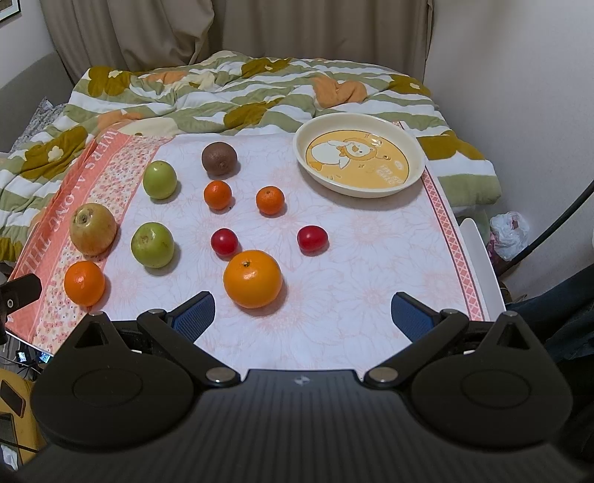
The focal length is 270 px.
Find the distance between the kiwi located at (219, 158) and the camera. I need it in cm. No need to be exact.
About 38 cm
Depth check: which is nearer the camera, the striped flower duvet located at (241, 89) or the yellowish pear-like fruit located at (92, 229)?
The yellowish pear-like fruit
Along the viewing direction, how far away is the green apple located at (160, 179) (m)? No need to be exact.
About 0.35 m
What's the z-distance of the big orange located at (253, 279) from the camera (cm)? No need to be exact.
About 25 cm
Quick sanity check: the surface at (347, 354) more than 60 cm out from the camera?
Nope
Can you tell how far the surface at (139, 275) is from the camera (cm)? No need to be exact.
About 30 cm
